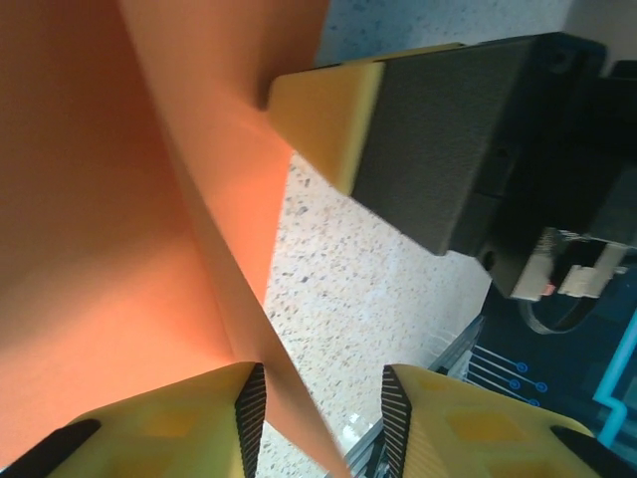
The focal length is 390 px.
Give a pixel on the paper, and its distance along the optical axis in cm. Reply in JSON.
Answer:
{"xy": [129, 198], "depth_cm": 10.2}

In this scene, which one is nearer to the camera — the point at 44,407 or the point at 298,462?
the point at 44,407

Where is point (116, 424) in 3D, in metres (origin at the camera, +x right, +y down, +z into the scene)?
(-0.033, 0.030, 0.062)

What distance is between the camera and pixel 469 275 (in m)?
0.485

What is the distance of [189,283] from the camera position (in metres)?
0.127

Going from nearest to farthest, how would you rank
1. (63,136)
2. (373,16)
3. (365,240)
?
(63,136), (373,16), (365,240)

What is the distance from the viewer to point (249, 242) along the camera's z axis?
0.471 feet

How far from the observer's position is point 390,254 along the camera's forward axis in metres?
0.256

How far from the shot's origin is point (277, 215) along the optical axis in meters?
0.152

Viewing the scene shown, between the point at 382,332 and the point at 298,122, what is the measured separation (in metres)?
0.218

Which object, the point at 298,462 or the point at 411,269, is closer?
the point at 298,462

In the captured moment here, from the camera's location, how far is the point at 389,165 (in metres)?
0.100

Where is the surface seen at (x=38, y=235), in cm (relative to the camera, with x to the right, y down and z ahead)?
(-6.4, -0.1, 8.7)

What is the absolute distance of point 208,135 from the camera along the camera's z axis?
0.114 metres

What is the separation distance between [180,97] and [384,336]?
0.246 metres

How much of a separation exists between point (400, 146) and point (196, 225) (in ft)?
0.218

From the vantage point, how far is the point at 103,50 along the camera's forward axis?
8.5 centimetres

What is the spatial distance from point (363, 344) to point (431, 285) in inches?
4.69
